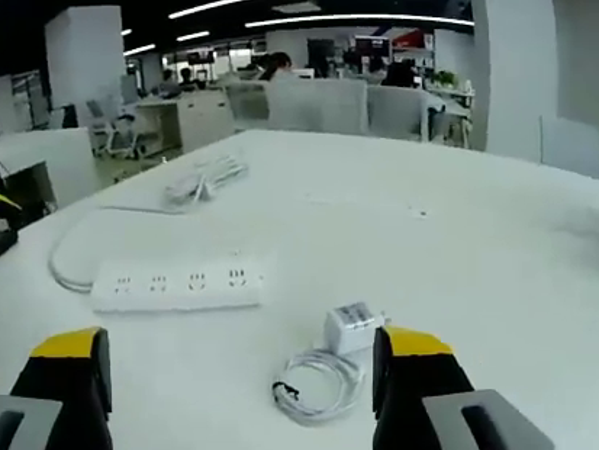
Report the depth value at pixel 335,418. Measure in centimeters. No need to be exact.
21 centimeters.
